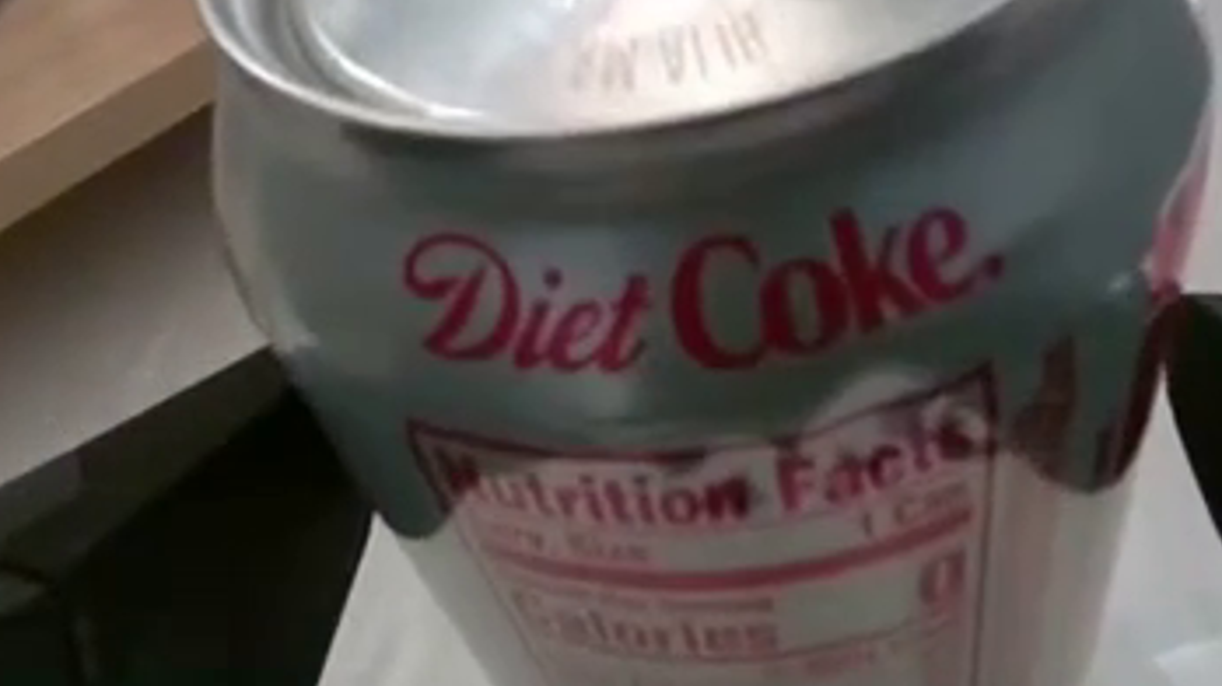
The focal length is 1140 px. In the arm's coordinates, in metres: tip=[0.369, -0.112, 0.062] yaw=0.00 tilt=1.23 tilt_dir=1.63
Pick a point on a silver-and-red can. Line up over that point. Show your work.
Silver-and-red can: at (702, 75)
Where the gripper would land: (781, 371)
Gap right in the picture ≈ -0.001 m
Gap up in the picture ≈ -0.023 m (measured in the arm's xy plane; from this camera angle, the point appears above the landing spot)
Picture right, in the arm's axes = (cos(yaw), sin(yaw)) = (cos(0.00), sin(0.00)) = (1.000, 0.000)
Picture up, in the arm's axes = (-sin(yaw), cos(yaw)) = (0.000, 1.000)
Move = gap right × picture right + gap up × picture up = -0.001 × (1.000, 0.000) + (-0.023) × (0.000, 1.000) = (-0.001, -0.023) m
Target = tip + move = (0.369, -0.112) + (-0.001, -0.023) = (0.368, -0.135) m
Length of the move = √((-0.001)² + (-0.023)²) = 0.023 m
Lined up to begin with (within 0.02 m)? 0.023 ≥ 0.02, so no
